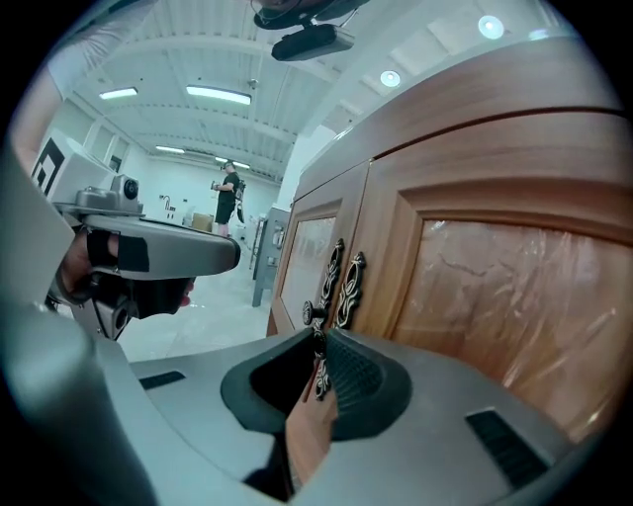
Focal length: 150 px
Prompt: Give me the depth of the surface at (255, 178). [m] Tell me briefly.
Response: The surface at (255, 178) is at a depth of 5.27 metres.

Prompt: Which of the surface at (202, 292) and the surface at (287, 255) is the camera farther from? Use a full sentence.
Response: Looking at the surface at (202, 292) and the surface at (287, 255), the one further back is the surface at (202, 292).

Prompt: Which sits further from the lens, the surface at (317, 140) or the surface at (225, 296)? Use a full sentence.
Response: Of the surface at (225, 296) and the surface at (317, 140), the more distant from the viewpoint is the surface at (317, 140).

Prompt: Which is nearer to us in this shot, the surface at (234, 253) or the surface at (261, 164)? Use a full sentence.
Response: Of the surface at (234, 253) and the surface at (261, 164), the camera is closer to the surface at (234, 253).

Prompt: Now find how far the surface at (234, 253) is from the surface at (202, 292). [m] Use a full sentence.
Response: The surface at (234, 253) lies at a distance from the surface at (202, 292) of about 1.51 metres.

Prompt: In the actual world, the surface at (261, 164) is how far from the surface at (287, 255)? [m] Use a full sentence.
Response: Measured point to point, the surface at (261, 164) and the surface at (287, 255) are 5.73 metres apart.

